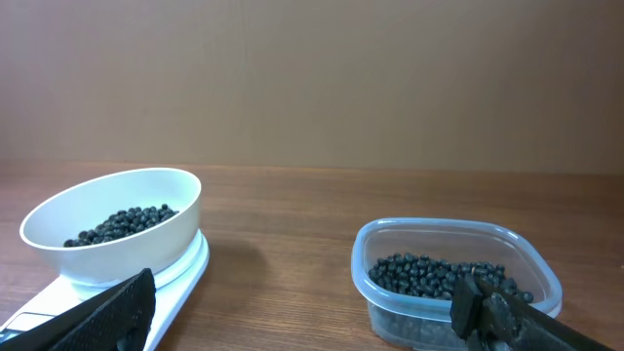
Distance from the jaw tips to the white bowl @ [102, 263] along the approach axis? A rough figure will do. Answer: 6 inches
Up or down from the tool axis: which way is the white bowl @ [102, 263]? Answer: down
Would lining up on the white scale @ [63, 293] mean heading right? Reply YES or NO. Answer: NO
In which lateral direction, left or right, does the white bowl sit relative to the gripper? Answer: left
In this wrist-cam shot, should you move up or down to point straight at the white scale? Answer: down
